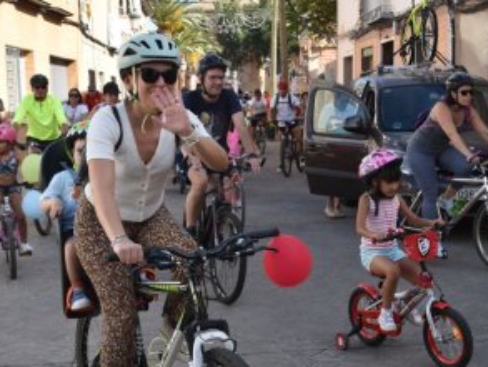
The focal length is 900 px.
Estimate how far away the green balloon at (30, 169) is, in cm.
661.3
